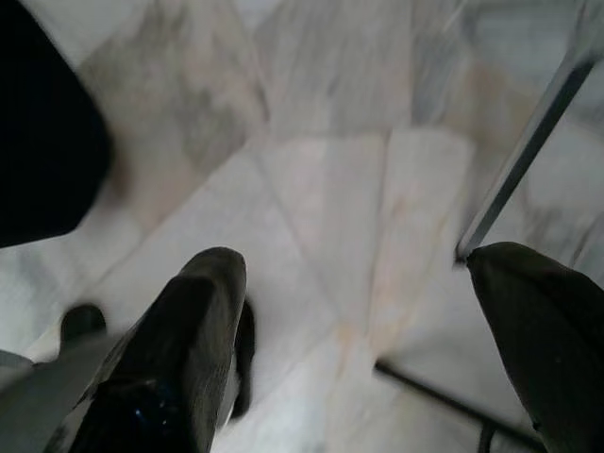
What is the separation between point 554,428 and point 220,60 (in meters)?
0.65

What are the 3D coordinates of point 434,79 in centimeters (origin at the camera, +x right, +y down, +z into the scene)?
(22.1, -23.3, 62.8)

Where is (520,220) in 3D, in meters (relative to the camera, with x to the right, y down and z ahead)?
(0.367, -0.001, 0.633)

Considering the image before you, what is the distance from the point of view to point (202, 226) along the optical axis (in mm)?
623

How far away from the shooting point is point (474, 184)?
0.63 m

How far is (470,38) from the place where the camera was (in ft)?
2.06

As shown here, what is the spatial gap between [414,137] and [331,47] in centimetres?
20.0

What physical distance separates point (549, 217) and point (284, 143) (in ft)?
1.51

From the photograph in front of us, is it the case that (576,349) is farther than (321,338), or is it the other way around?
(321,338)

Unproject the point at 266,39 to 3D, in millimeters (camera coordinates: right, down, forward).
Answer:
(-56, -296, 620)

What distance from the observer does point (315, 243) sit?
0.63 meters

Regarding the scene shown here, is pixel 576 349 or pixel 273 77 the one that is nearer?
pixel 576 349

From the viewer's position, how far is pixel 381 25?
0.62 m

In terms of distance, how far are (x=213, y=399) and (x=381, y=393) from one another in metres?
0.64

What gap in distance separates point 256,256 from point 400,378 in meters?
0.31

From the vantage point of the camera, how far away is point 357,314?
633mm

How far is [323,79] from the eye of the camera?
24.54 inches

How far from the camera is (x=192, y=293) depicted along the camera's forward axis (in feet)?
0.23

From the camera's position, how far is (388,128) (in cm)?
62.7

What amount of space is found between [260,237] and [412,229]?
25.2 centimetres

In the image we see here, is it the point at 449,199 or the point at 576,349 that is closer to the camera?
the point at 576,349
